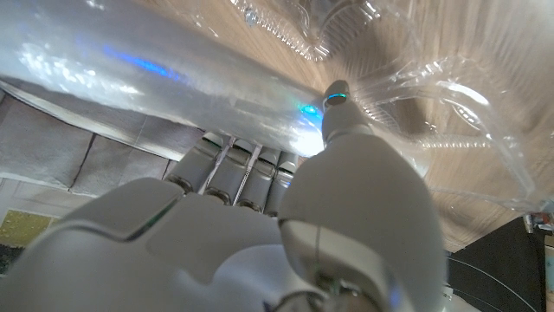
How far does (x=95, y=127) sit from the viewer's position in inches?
19.12

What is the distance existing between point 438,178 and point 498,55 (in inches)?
8.84

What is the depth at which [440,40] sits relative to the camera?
0.419ft

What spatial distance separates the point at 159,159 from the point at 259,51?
0.494m

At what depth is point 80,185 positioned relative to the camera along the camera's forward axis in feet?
1.583

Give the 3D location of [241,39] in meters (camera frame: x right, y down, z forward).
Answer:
(-0.047, -0.140, 0.237)

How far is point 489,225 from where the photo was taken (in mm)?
364

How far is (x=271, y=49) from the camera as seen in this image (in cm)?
22.4

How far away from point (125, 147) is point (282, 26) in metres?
0.555

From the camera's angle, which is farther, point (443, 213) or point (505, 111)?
point (443, 213)

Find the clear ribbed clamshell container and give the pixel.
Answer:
(433,103)

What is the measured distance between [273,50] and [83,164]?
0.568m

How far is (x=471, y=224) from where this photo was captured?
39.8 centimetres

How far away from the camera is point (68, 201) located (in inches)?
18.56

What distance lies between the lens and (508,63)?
12.1 centimetres

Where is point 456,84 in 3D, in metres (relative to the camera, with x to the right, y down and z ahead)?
(0.137, -0.056, 0.149)

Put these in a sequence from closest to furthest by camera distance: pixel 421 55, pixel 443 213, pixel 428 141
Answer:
pixel 421 55, pixel 428 141, pixel 443 213

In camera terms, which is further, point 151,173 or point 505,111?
point 151,173

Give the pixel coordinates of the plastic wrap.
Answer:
(164,86)
